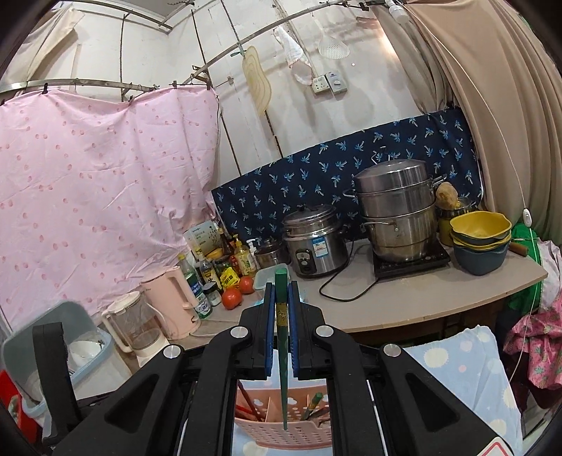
From where this photo was taken, how far away is the green chopstick near [282, 354] (centimetres)? Roughly is fine. Format: JSON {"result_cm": 11}
What distance separates the green chopstick near [282, 354] from pixel [133, 348] (centimetres)? Roughly is fine. Format: JSON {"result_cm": 72}
Let me know the depth of pixel [133, 348]. Give it in centimetres. Roughly is fine. Format: JSON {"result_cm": 53}
